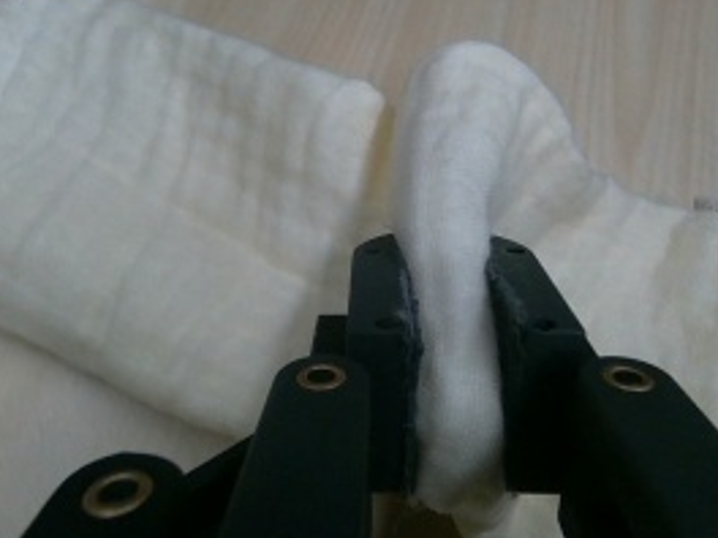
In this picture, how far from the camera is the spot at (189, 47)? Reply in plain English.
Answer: I'd estimate 11.2 cm.
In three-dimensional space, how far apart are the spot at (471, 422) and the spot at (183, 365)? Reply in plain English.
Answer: About 4.3 cm apart.
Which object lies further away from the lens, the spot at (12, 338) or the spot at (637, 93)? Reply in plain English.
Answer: It's the spot at (637, 93).
